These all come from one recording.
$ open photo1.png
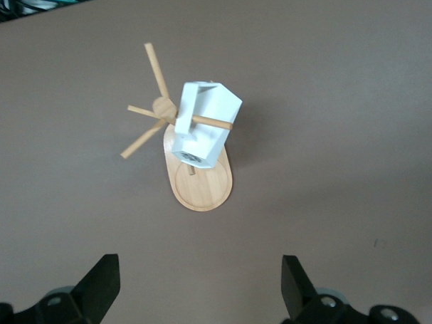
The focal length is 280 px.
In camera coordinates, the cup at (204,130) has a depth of 36.8 centimeters.
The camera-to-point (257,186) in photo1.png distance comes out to 62.5 centimeters.
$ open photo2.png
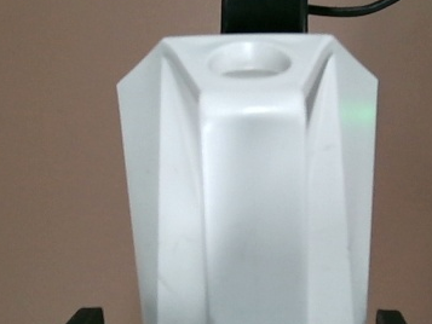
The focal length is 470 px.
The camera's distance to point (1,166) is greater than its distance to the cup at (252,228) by 53.5 centimeters.
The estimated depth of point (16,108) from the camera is 66.2 centimeters.
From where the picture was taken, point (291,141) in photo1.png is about 62.2 centimeters away.
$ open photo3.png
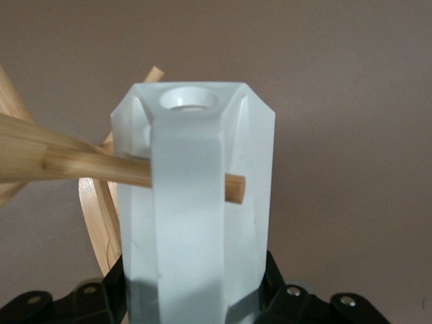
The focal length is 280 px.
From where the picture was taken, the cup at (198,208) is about 8.6 centimeters away.
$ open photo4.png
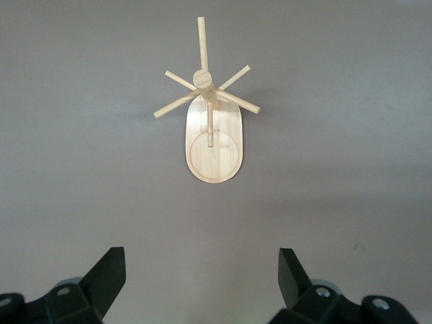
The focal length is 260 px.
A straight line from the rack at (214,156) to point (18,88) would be 51.4 centimeters long.
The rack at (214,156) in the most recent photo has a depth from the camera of 63.6 centimeters.
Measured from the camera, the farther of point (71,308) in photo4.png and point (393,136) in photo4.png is point (393,136) in photo4.png.
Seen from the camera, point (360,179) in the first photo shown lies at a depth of 62.1 centimeters.
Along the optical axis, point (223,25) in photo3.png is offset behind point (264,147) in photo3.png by 26.9 centimeters.
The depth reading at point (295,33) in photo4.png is 60.6 centimeters.
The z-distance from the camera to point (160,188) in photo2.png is 12.6 centimeters.
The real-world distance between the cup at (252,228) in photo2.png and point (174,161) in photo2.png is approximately 2.7 centimeters.
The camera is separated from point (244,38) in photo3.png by 39.2 centimeters.
